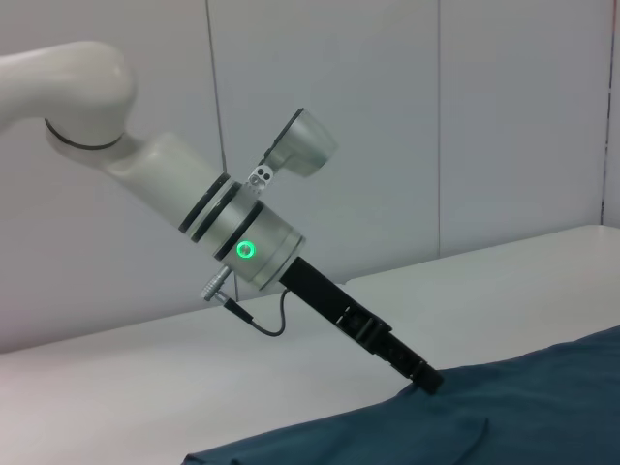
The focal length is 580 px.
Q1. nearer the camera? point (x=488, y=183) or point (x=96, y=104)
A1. point (x=96, y=104)

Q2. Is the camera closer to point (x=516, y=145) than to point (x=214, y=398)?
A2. no

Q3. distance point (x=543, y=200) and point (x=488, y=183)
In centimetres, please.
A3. roughly 14.8 centimetres

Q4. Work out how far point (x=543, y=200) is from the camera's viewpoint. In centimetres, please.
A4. roughly 116.2 centimetres

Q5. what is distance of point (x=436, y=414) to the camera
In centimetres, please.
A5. roughly 56.2 centimetres

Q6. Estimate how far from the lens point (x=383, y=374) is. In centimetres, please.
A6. roughly 65.4 centimetres

